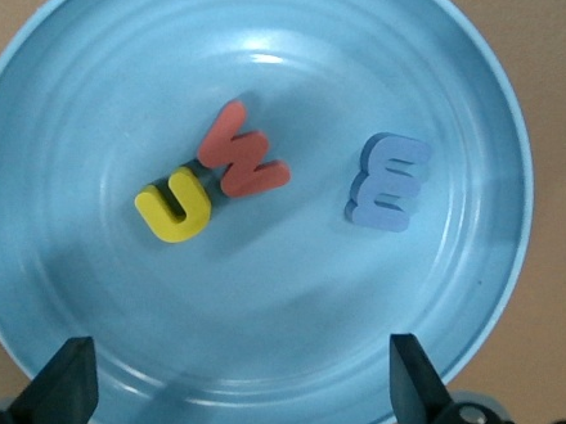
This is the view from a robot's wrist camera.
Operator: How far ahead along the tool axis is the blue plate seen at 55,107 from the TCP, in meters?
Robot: About 0.016 m.
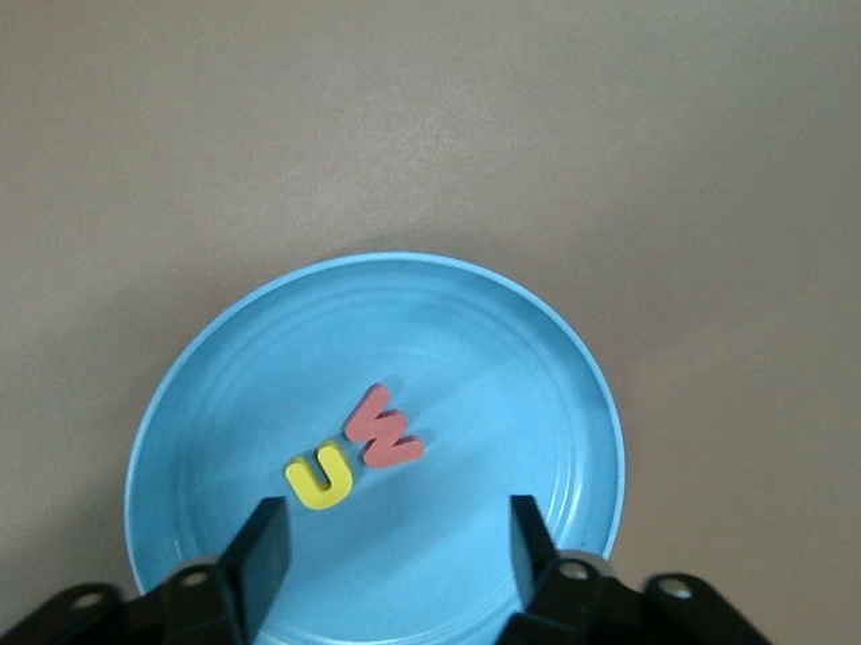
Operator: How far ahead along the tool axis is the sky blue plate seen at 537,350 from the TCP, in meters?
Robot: About 0.061 m.
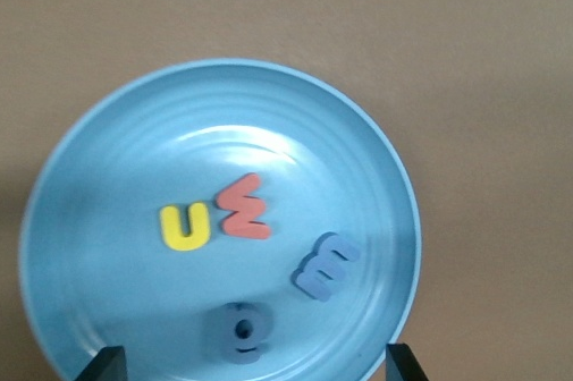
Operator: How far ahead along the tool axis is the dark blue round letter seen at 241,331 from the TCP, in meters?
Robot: About 0.075 m.
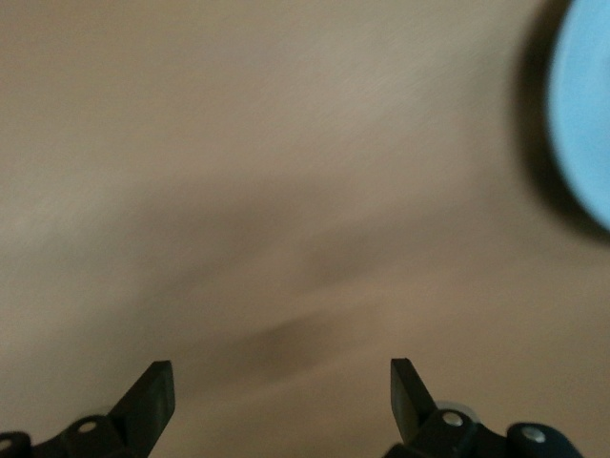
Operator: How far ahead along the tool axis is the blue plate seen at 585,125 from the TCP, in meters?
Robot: About 0.066 m.
